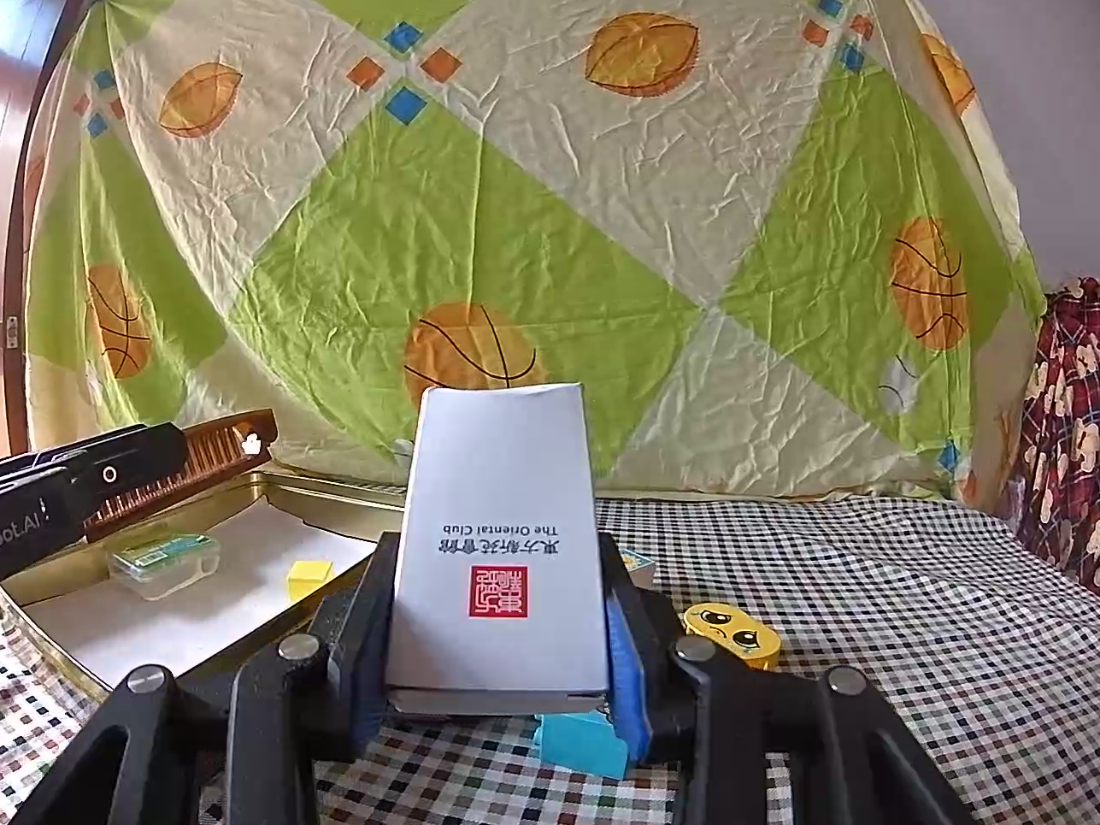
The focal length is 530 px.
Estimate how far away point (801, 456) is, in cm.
50.0
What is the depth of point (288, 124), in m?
0.526
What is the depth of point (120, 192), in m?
0.567
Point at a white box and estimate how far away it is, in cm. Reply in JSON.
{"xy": [497, 615], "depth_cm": 9.2}
